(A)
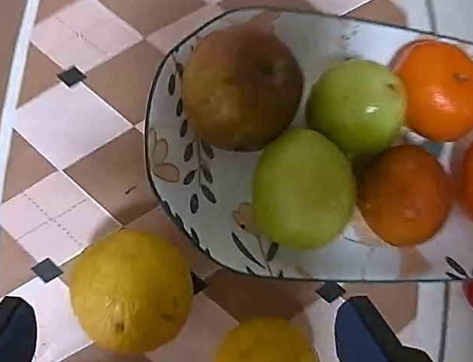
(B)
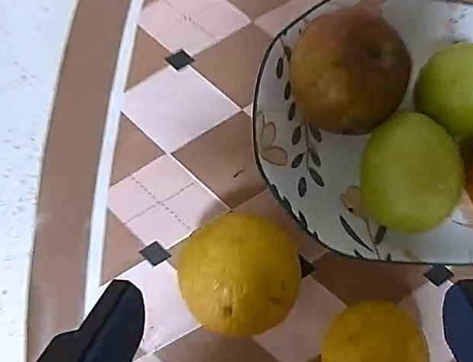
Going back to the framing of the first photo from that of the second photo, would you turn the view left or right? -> Right.
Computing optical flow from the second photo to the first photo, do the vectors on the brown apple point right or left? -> Left.
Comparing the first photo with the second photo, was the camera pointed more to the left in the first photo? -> No.
